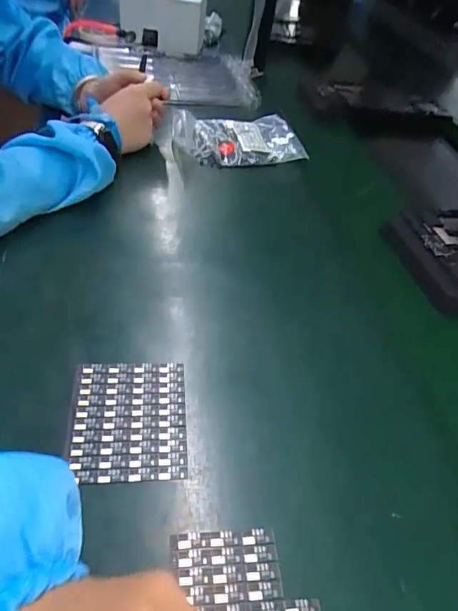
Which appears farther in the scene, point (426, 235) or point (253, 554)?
point (426, 235)

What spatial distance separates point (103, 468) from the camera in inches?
12.56

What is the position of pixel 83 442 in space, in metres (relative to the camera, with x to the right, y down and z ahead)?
(-0.102, 0.095, 0.332)

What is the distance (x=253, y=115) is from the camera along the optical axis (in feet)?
2.549

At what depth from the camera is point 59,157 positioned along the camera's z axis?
521 millimetres

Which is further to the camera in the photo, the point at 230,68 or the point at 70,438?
the point at 230,68

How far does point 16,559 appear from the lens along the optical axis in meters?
0.217

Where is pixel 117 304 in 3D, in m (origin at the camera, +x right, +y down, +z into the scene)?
(-0.106, -0.001, 0.452)

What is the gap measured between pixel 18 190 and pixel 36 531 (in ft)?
1.185

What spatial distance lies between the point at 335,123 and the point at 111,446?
30.46 inches

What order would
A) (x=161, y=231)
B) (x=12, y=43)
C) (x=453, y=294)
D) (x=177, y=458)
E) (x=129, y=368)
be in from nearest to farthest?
1. (x=177, y=458)
2. (x=129, y=368)
3. (x=453, y=294)
4. (x=161, y=231)
5. (x=12, y=43)

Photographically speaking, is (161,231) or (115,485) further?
(161,231)

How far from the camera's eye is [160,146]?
0.671 meters

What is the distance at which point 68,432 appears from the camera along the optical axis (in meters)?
0.336

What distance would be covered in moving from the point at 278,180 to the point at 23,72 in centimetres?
43.9

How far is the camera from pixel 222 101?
2.710 ft

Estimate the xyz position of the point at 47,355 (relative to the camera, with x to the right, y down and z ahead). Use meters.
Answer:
(-0.144, 0.040, 0.377)

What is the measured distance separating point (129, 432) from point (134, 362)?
60 millimetres

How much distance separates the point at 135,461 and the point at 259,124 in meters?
0.589

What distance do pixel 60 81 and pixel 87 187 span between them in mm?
255

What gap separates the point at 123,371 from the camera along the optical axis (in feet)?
1.228

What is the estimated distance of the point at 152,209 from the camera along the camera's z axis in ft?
1.751

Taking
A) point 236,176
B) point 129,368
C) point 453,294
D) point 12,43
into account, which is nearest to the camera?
point 129,368
